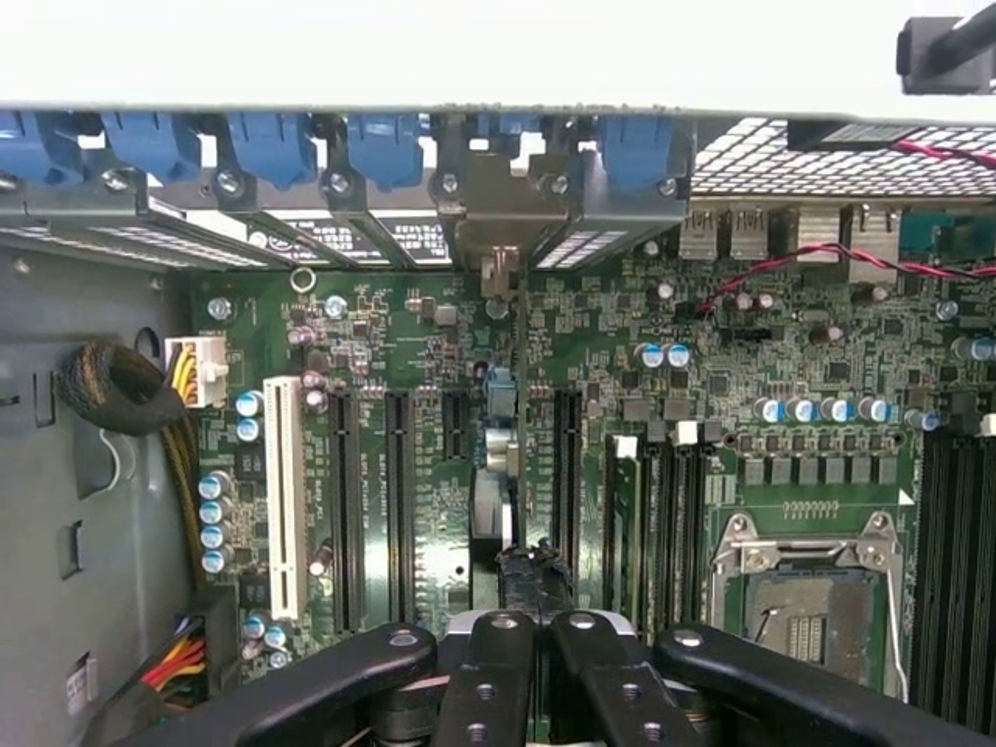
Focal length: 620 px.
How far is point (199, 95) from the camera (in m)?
0.072
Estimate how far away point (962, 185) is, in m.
0.177
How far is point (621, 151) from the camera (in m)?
0.103
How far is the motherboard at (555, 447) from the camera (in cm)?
23.5
